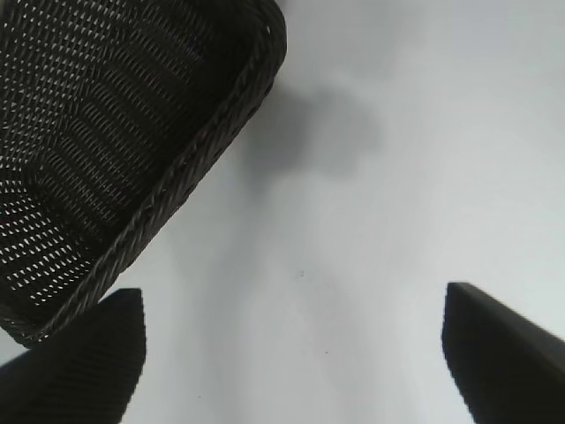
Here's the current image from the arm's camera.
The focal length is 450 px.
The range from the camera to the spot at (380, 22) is 33.1 centimetres.
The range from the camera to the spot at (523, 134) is 30.6 centimetres.
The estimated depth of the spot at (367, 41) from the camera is 33.4 centimetres.
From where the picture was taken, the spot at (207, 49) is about 35.7 centimetres away.
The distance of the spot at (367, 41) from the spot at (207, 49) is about 12.3 centimetres.
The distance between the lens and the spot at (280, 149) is 35.4 centimetres.
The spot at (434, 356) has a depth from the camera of 32.4 centimetres.
